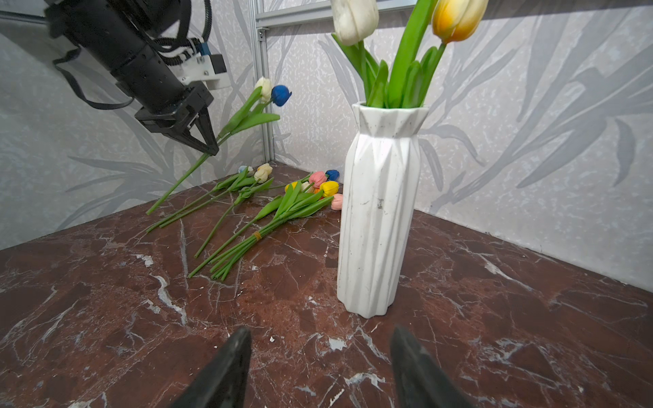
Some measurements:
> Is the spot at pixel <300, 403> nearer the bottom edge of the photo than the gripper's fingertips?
Yes.
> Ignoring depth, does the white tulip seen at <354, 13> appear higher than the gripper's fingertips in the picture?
Yes.
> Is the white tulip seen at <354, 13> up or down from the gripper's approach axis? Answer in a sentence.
For pointing at the white tulip seen at <354, 13>, the required vertical shift in the end effector's frame is up.
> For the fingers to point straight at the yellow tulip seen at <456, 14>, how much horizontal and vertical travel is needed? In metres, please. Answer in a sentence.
I'd say 0.104 m to the right and 0.129 m up.
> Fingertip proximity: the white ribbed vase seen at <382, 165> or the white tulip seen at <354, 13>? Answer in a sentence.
The closer one is the white ribbed vase.
